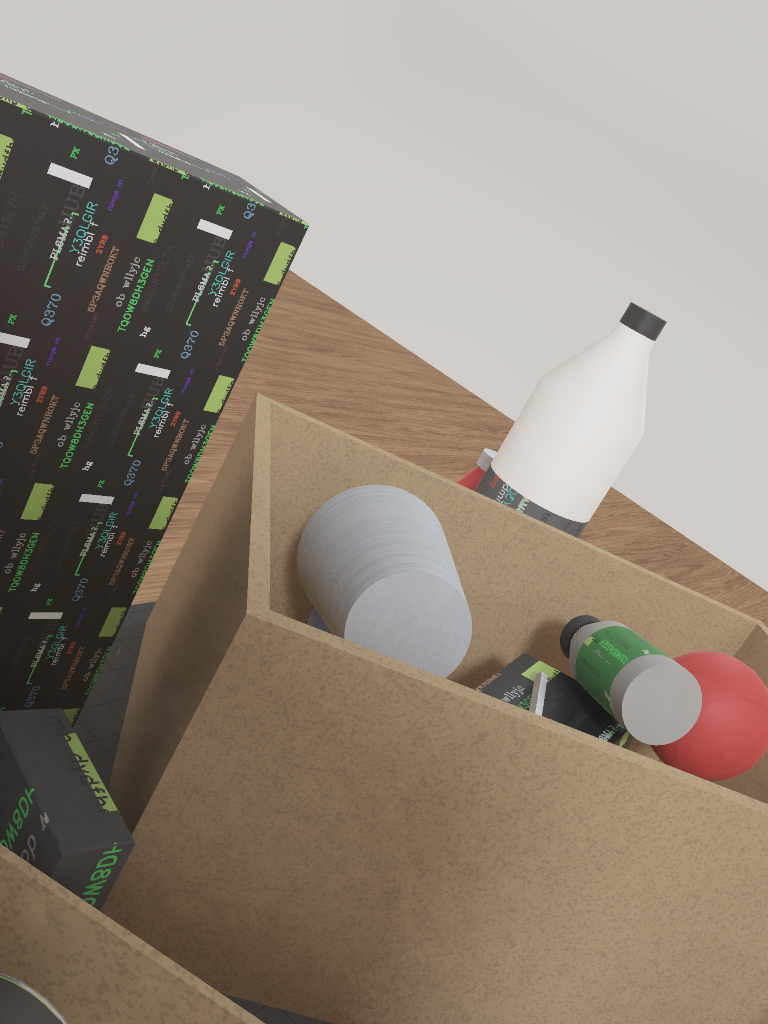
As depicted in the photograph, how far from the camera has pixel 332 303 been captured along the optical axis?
5.89m

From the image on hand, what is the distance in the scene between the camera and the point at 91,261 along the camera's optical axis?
33.6 centimetres

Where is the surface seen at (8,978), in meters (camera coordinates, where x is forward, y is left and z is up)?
(0.293, 0.112, -0.139)

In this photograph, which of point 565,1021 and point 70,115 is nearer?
point 70,115

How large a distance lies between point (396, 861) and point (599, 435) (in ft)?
1.31

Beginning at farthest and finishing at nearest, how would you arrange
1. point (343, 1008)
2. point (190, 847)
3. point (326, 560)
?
point (326, 560) > point (343, 1008) > point (190, 847)

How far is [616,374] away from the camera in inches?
27.78

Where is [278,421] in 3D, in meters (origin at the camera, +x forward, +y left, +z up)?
(0.575, 0.062, 0.053)

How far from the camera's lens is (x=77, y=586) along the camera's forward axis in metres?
0.42

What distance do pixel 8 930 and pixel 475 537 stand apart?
1.199 feet

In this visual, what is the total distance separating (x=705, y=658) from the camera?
1.758 ft

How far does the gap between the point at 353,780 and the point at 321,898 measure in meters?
0.06

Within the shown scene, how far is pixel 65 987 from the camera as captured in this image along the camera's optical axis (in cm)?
32.7

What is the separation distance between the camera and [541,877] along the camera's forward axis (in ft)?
1.32

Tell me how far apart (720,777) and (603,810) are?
0.554ft

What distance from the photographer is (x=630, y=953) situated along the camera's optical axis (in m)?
0.43

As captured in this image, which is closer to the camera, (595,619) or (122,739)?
(122,739)

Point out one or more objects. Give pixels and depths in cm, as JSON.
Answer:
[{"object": "bottle", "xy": [632, 679], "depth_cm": 48.3}]
